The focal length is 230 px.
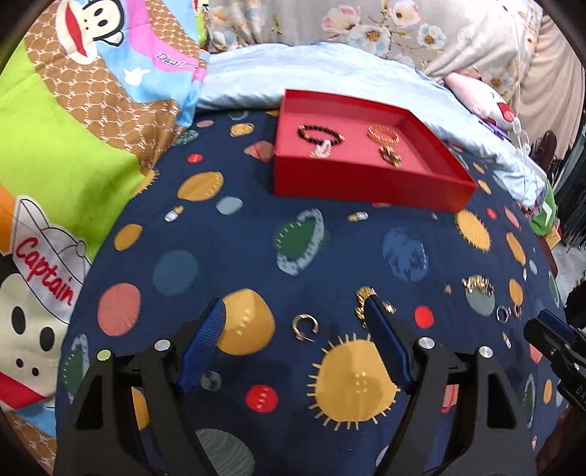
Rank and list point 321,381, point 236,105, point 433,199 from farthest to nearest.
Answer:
point 236,105 → point 433,199 → point 321,381

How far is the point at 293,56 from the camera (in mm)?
670

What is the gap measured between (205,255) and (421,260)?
19.5cm

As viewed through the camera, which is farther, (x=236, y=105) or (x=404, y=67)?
(x=404, y=67)

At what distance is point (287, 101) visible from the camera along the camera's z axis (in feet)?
1.134

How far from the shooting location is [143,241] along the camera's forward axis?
0.589ft

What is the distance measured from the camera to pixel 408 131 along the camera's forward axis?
1.142 ft

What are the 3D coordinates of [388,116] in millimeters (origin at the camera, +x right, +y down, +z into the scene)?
(182, -233, 360)

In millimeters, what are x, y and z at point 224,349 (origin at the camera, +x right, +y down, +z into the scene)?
(-45, 74, 132)

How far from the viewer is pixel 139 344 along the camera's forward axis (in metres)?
0.124

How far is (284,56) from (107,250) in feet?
2.845

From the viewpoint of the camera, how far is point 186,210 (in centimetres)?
20.7

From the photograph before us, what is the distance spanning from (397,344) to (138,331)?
0.554 feet

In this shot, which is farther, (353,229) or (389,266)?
(353,229)

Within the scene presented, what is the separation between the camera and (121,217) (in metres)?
0.200

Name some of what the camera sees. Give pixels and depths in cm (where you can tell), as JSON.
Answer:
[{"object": "red tray", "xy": [370, 183], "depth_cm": 20.8}, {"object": "black bead bracelet", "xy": [321, 133]}, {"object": "gold open ring", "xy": [305, 326]}, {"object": "monkey-print quilt", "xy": [92, 110]}, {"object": "gold bracelet", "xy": [383, 134]}]

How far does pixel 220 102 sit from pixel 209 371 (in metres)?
0.408

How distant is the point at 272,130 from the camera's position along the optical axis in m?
0.318
